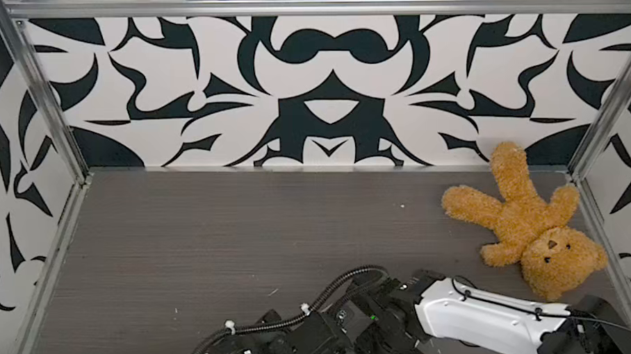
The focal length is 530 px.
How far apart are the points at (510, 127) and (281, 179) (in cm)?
54.0
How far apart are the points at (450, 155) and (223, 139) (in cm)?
54.0
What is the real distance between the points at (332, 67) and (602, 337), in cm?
74.8
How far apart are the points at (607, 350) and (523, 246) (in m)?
0.520
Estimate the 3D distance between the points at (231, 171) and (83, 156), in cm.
35.2
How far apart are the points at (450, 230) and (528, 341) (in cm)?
61.0
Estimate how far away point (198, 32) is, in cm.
101.8
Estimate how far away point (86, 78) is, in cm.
108.9
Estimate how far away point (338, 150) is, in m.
1.252
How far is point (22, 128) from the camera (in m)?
1.049
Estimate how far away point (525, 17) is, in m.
0.999
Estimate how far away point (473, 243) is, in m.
1.102
